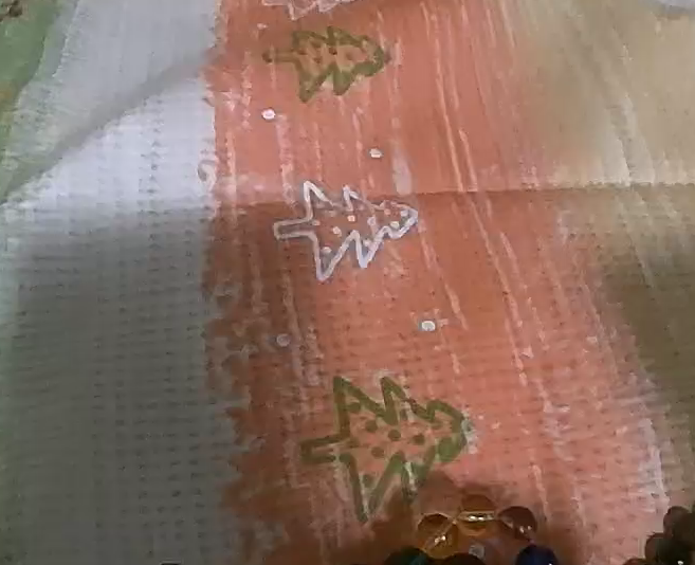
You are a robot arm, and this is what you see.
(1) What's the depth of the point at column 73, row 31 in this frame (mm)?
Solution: That's 252 mm.
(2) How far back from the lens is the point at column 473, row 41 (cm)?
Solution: Roughly 24.0 cm.
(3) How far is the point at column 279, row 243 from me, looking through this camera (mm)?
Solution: That's 194 mm.
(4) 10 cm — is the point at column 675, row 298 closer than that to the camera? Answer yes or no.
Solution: No.
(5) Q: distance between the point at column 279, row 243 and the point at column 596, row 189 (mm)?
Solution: Roughly 106 mm in a straight line.
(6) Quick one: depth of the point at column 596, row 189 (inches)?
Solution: 8.2 in.
